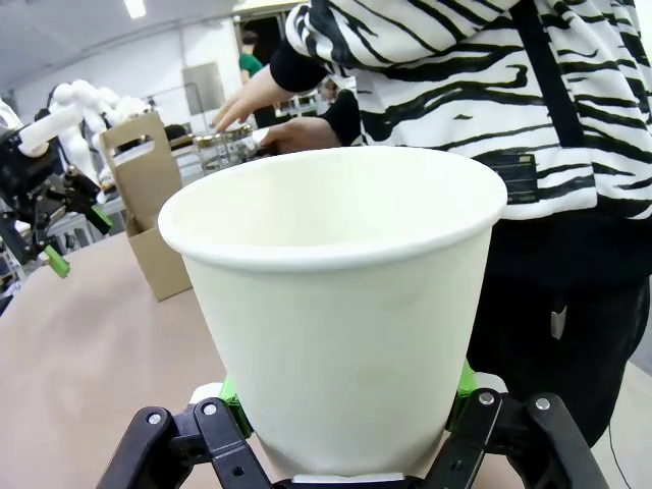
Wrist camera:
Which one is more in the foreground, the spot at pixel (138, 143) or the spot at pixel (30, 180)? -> spot at pixel (30, 180)
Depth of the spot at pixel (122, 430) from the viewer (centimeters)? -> 25.2
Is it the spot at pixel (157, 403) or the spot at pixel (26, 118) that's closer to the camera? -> spot at pixel (157, 403)
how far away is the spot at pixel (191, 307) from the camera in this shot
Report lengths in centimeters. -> 41.3
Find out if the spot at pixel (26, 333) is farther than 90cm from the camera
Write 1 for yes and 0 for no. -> 0
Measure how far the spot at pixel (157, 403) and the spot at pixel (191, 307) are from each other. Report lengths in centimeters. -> 15.3
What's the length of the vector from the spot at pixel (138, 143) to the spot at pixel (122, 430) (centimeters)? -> 37.0
